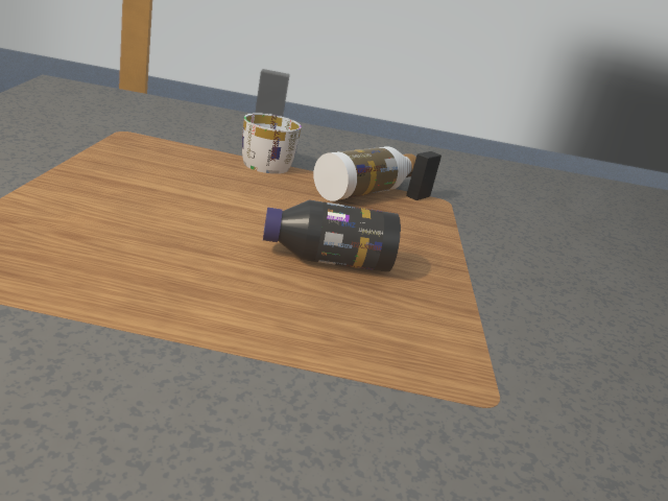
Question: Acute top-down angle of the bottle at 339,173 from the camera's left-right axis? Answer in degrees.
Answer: 46 degrees

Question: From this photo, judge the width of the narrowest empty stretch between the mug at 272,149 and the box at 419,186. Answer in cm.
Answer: 14.6 centimetres

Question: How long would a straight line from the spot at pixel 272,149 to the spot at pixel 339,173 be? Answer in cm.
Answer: 9.8 centimetres

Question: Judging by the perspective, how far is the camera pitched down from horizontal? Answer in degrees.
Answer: 25 degrees

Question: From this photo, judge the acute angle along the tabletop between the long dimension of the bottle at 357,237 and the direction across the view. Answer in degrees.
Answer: 4 degrees

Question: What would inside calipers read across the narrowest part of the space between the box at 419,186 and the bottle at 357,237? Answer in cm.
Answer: 18.6 centimetres

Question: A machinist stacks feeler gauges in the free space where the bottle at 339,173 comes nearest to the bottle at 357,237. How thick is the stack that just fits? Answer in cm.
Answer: 10.9 centimetres

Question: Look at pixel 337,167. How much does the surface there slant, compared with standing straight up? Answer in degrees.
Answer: 0 degrees

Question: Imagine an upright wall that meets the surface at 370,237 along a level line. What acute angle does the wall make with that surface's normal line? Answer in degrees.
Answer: 62 degrees

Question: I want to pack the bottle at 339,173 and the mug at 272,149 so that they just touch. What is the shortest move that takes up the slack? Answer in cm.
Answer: 5.1 centimetres

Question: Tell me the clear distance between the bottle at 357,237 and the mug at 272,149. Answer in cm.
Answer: 18.4 centimetres

